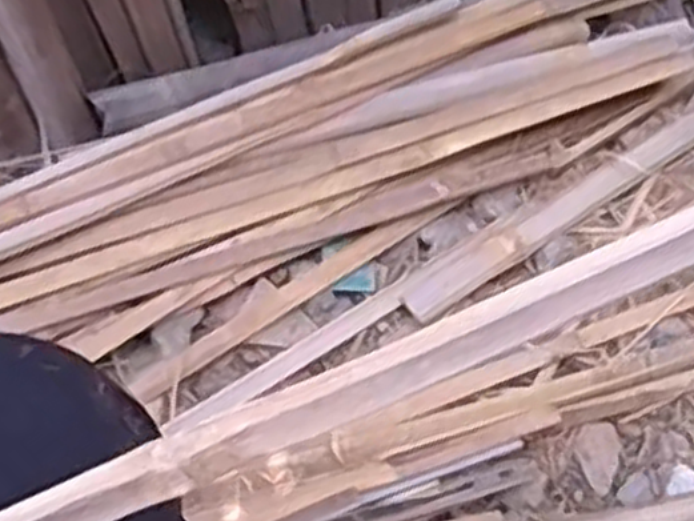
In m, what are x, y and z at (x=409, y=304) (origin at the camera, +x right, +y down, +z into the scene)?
(0.059, 0.041, 0.911)

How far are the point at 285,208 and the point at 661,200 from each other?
1.199 ft

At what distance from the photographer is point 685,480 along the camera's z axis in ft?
2.669

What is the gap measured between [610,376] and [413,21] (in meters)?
0.398

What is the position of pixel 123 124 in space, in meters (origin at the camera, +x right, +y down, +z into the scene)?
(-0.197, -0.121, 0.972)

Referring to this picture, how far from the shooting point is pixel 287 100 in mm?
966

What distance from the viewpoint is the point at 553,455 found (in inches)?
32.83

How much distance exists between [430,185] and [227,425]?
0.616m

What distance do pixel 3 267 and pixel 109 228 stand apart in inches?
3.68

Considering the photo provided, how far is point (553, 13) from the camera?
1.009 meters

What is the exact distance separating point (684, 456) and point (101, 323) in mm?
510

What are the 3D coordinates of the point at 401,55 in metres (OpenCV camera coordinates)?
(0.057, -0.195, 0.986)

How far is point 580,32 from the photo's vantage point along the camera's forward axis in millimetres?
1010

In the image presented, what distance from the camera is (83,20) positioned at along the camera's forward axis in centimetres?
97.2

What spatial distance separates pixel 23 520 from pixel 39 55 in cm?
63.6

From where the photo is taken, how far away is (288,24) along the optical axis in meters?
1.039

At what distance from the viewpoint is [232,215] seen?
942 millimetres

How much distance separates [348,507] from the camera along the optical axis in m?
0.801
